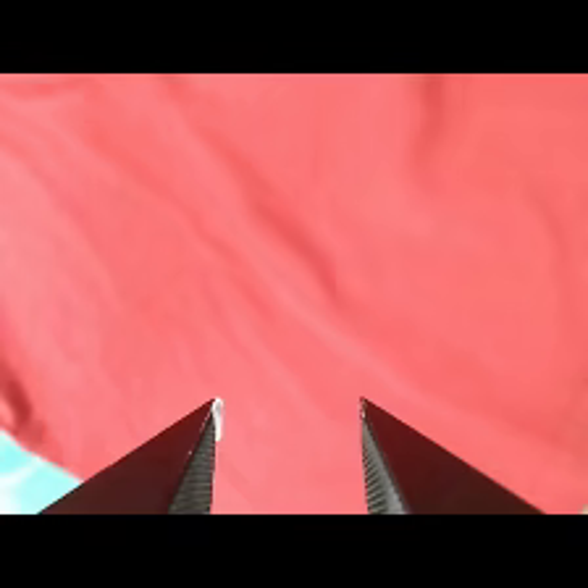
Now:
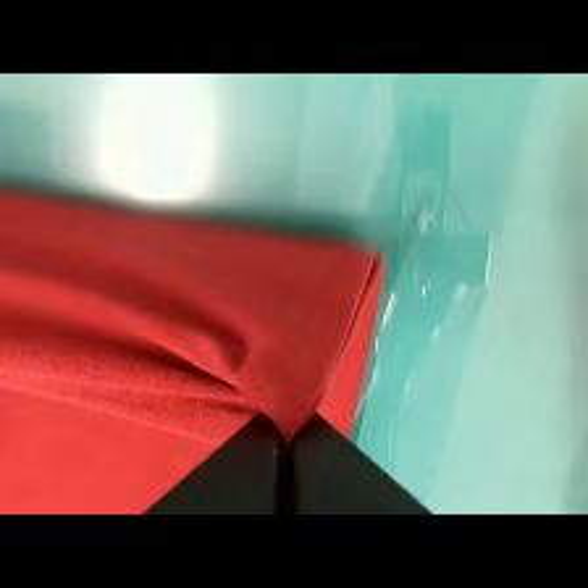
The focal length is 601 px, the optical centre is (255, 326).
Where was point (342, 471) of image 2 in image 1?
on the gripper
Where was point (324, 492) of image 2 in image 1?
on the gripper
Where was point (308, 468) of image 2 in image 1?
on the gripper
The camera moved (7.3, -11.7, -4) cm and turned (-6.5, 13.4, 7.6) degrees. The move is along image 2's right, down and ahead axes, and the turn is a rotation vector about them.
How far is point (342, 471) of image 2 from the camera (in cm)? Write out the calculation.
In image 1: it moves with the camera, so can't triangulate
Estimated depth ≈ 12.0 cm
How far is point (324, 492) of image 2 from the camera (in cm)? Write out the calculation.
In image 1: it moves with the camera, so can't triangulate
Estimated depth ≈ 11.4 cm
